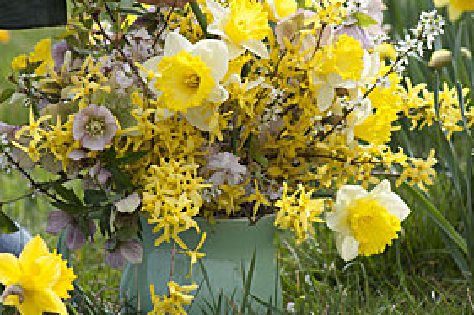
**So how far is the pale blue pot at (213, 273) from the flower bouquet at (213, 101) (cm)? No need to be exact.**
That's roughly 21 centimetres.

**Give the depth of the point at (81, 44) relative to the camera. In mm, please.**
1585 millimetres or so.

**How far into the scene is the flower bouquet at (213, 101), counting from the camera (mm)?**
Close to 1507 millimetres.

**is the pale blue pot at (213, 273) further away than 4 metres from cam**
No.

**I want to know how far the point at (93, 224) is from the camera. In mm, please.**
Roughly 1601 millimetres.

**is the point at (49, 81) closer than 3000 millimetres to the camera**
Yes.

